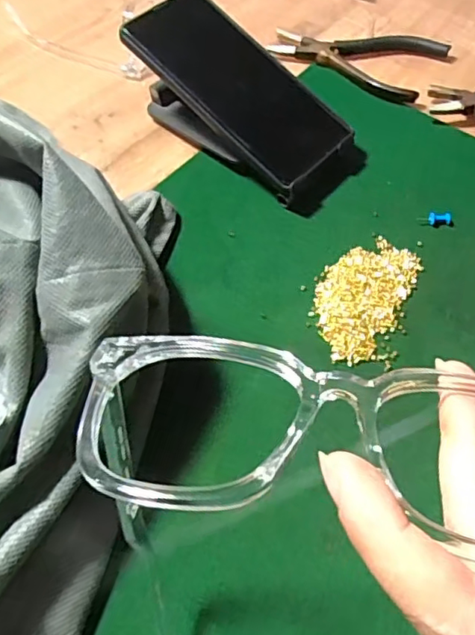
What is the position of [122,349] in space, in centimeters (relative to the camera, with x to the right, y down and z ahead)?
(-3.4, 0.9, 18.0)

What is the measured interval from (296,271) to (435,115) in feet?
0.58

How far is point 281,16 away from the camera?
49.1 cm

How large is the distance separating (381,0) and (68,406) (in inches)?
18.19

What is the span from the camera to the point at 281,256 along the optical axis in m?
0.36

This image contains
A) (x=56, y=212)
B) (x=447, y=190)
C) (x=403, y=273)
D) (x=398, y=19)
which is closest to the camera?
(x=56, y=212)

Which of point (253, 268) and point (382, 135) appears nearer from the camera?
point (253, 268)

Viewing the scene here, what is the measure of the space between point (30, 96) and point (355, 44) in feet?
0.88

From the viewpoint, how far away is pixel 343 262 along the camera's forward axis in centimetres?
34.4

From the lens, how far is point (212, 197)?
15.33 inches

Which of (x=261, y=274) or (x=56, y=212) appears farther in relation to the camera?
(x=261, y=274)

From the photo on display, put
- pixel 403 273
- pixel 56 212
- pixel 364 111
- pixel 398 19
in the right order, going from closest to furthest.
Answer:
pixel 56 212, pixel 403 273, pixel 364 111, pixel 398 19

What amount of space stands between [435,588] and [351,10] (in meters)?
0.51

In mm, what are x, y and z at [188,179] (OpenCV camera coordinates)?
(-34, -99, 399)

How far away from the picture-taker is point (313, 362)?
321mm

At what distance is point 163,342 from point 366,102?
0.33m

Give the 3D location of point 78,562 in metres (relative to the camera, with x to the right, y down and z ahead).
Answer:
(-0.066, 0.101, 0.263)

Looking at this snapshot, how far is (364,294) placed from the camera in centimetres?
33.3

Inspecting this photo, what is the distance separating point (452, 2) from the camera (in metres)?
0.49

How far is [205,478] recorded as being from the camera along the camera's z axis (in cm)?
29.4

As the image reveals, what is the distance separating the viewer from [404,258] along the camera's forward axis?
0.34 meters

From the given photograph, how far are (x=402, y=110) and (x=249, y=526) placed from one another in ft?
1.04

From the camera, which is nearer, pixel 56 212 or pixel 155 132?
pixel 56 212
